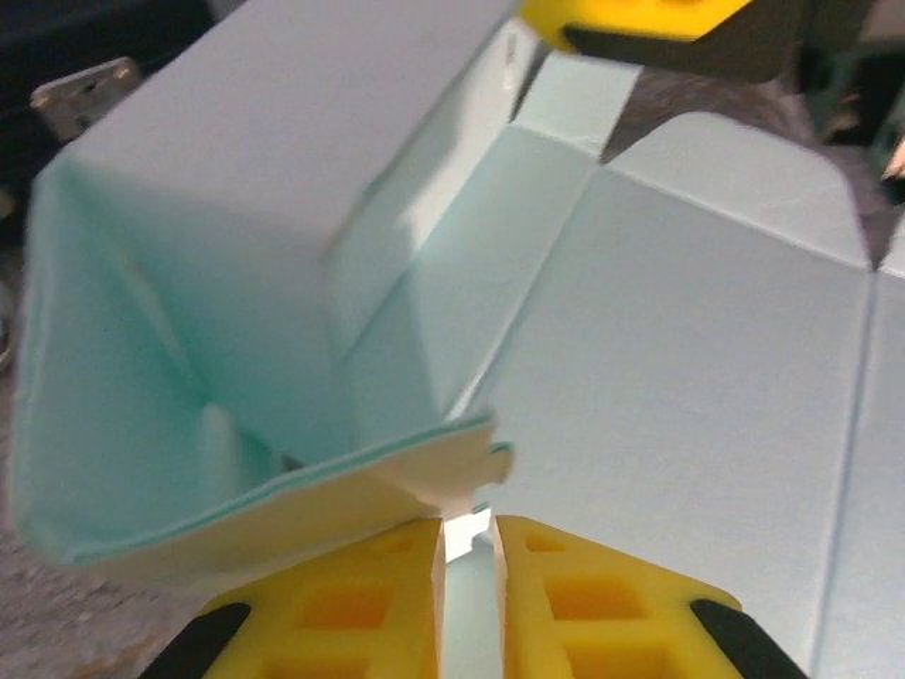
> What lateral offset do the fingertips have to make up to be aligned with the black case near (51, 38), in cm?
10.3 centimetres to the left
> Looking down the gripper's axis, how far ahead of the tips is the black case, in cm?
approximately 8.4 centimetres
